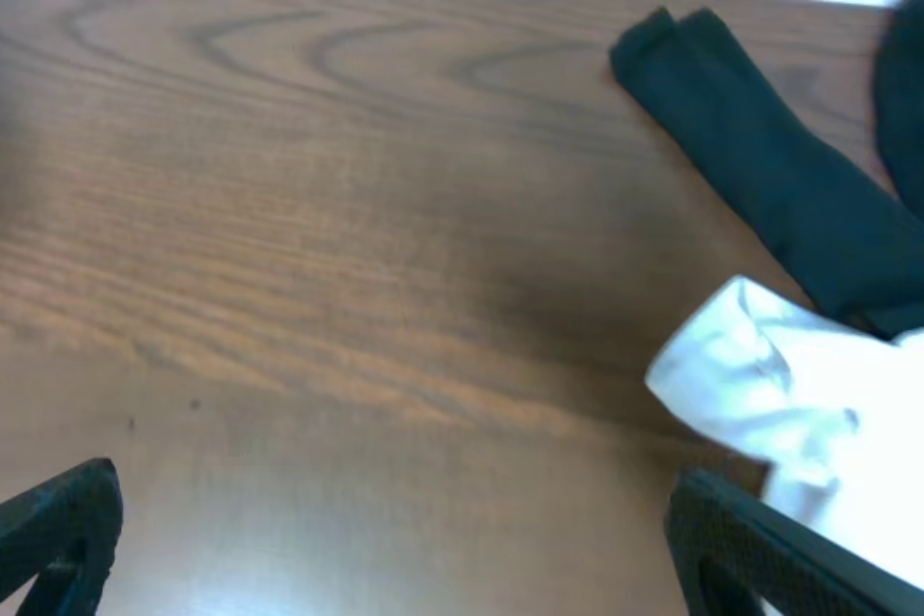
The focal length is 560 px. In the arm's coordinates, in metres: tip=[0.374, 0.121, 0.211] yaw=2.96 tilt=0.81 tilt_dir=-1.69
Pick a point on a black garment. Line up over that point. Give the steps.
Black garment: pixel (861, 254)
Going straight down, the gripper lands at: (420, 522)
Offset right in the picture ≈ 0.249 m
Offset up in the picture ≈ 0.141 m
Picture right, in the arm's axes = (cos(yaw), sin(yaw)) = (cos(2.96), sin(2.96)) = (-0.984, 0.181)
Picture up, in the arm's axes = (-sin(yaw), cos(yaw)) = (-0.181, -0.984)
Move = offset right × picture right + offset up × picture up = 0.249 × (-0.984, 0.181) + 0.141 × (-0.181, -0.984) = (-0.271, -0.094) m
New position = tip + move = (0.374, 0.121) + (-0.271, -0.094) = (0.103, 0.027) m
Length of the move = √((-0.271)² + (-0.094)²) = 0.287 m
Lined up already (within 0.02 m)? 0.287 ≥ 0.02, so no
